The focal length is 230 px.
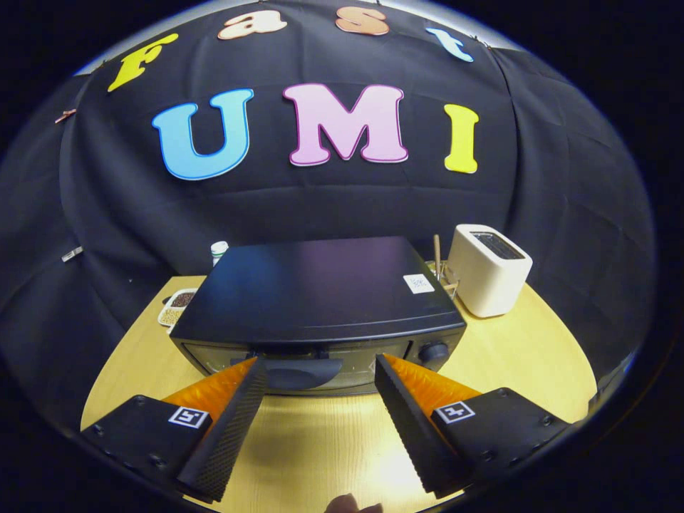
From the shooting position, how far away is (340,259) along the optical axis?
321mm

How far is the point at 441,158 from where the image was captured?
2.340 ft

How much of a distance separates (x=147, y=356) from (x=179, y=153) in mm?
686

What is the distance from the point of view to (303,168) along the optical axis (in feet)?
2.206

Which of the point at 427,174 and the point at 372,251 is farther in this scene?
the point at 427,174

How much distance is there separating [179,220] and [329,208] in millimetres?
535

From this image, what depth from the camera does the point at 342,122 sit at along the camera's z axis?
0.609 meters

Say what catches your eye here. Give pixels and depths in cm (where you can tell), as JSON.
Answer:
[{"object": "toaster oven", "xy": [316, 299], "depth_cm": 24.5}, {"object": "pale wooden table", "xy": [522, 356]}]

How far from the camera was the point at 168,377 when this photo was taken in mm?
282

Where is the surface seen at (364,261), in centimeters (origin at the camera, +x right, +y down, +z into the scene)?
(3.1, 0.7, 31.5)

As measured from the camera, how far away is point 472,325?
1.378ft

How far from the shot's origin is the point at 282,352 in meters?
0.195

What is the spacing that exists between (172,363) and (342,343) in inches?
14.79

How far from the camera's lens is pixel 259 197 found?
2.286ft

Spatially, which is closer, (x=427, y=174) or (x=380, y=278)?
(x=380, y=278)

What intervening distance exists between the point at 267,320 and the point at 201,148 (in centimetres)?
68.9

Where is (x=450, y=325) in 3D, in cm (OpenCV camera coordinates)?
(10.7, 7.6, 20.1)

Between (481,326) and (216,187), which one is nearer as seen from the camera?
(481,326)
